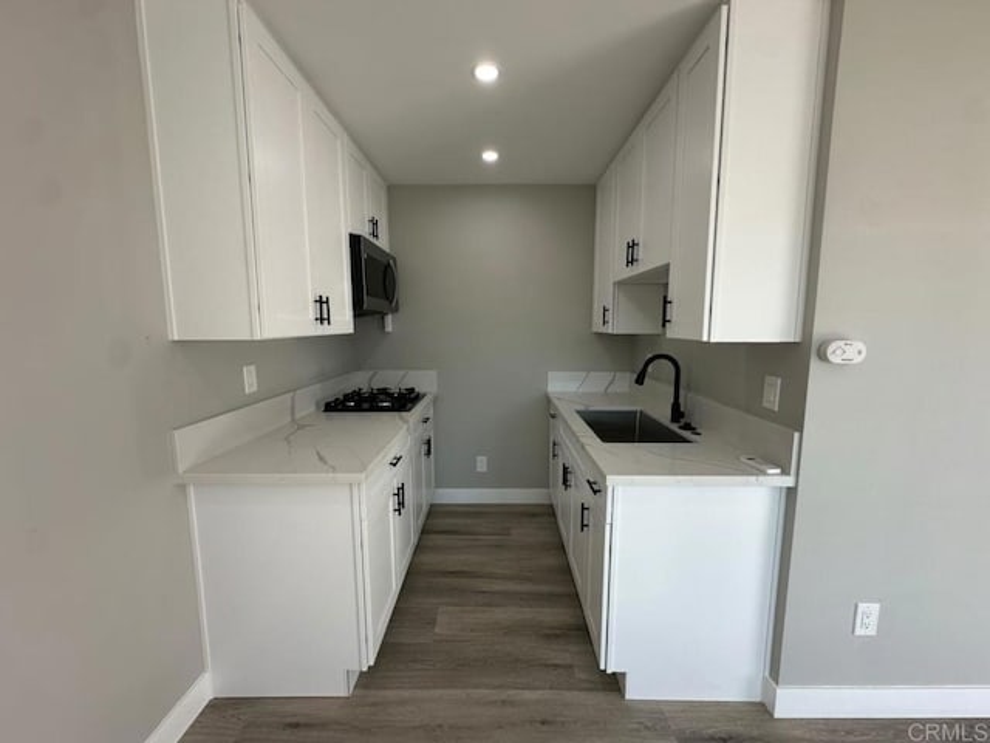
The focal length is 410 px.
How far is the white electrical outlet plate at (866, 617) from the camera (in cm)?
148.4
